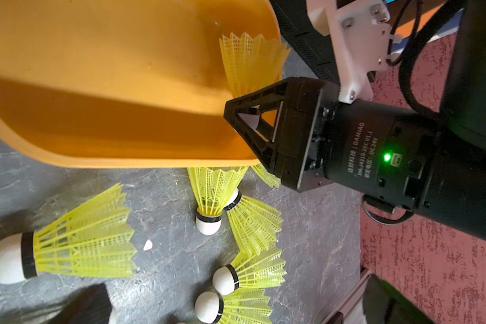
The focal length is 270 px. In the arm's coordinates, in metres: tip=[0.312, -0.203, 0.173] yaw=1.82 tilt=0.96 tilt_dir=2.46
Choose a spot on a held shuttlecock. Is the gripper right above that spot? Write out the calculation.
Held shuttlecock: pixel (252, 60)
Going straight down, the gripper lands at: (105, 235)
Error right in the image: about 0.109 m
Error up in the image: about 0.125 m
Image right, in the arm's axes = (cos(yaw), sin(yaw)) = (cos(1.82), sin(1.82)) = (-0.247, 0.969)
Image up, in the arm's axes = (-sin(yaw), cos(yaw)) = (-0.969, -0.247)
Move = error right * image right + error up * image up = 0.109 * (-0.247, 0.969) + 0.125 * (-0.969, -0.247) = (-0.148, 0.075) m
New position = tip + move = (0.312, -0.203) + (-0.148, 0.075) = (0.164, -0.128) m
Distance to move = sqrt((-0.148)^2 + 0.075^2) = 0.166 m
Lined up (within 0.02 m)? 0.166 >= 0.02, so no
